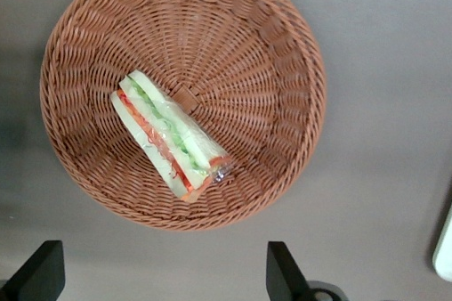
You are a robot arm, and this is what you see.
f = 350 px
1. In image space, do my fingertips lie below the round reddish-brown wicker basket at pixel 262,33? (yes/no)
Yes.
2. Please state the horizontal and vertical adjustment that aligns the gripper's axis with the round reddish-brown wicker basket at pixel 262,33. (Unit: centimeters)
The sideways and vertical offset from the gripper's axis to the round reddish-brown wicker basket at pixel 262,33 is 9 centimeters to the right and 12 centimeters up.
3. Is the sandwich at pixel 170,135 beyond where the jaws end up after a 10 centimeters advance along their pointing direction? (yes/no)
yes
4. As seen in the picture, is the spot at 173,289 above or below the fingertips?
In the picture, the spot at 173,289 is below the fingertips.
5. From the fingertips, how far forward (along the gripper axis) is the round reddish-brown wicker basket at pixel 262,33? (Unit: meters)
Projected onto the approach axis, the distance from the fingertips to the round reddish-brown wicker basket at pixel 262,33 comes to 0.22 meters.
